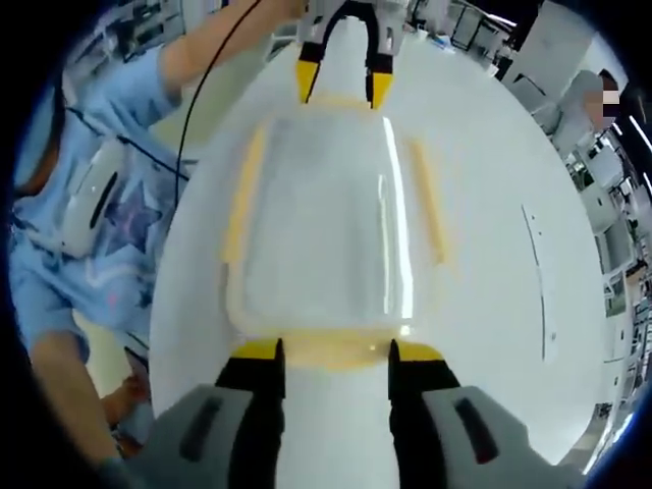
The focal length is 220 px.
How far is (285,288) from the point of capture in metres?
0.20

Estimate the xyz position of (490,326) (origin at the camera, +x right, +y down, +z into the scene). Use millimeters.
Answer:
(191, 99, 207)

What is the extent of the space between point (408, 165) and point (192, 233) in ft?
0.98

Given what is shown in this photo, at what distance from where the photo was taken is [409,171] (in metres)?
0.28

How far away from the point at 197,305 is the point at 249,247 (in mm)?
86

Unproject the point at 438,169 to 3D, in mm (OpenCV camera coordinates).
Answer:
(153, -119, 287)

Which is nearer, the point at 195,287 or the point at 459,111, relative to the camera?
the point at 195,287

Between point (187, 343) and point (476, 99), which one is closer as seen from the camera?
point (187, 343)

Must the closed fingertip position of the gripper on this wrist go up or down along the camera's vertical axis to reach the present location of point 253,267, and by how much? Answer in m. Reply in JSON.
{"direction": "up", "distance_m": 0.036}

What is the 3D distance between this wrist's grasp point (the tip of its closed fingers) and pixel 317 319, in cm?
6.8

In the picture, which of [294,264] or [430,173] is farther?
[430,173]

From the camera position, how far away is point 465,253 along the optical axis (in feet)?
0.78

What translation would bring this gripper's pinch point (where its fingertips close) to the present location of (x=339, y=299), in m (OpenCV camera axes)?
(-0.010, -0.007, 0.069)

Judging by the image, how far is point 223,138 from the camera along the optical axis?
0.27 metres

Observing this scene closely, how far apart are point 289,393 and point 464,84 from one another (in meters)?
0.95

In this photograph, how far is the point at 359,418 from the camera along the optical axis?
160mm

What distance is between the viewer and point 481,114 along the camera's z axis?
41.4 centimetres

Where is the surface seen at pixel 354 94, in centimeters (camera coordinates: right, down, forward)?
(3.1, -30.3, 34.5)

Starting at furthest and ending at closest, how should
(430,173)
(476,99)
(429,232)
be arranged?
1. (476,99)
2. (430,173)
3. (429,232)

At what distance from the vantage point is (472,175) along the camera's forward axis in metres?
0.30

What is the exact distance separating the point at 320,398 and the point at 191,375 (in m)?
0.14

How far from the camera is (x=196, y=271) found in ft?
0.64

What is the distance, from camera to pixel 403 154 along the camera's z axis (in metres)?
0.29

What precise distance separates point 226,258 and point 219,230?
0.04m

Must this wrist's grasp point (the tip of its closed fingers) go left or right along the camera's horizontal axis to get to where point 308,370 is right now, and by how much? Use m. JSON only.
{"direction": "left", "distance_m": 0.039}

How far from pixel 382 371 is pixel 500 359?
171 mm

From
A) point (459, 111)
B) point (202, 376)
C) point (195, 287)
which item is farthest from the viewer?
point (459, 111)
